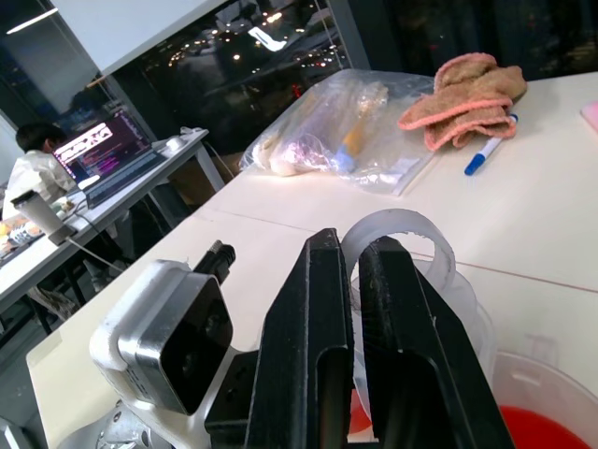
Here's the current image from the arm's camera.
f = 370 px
Question: How far back from the point at (348,108) is the point at (328,48) along the optical axis? (in mm) Roughly is fine.
Answer: 410

Question: I want to know how far the point at (124,170) is from the camera. (in mm) Roughly is fine.
Answer: 1603

Question: So how far away from us is the point at (92,343) in this picture? (in mm) Roughly is fine.
Answer: 121

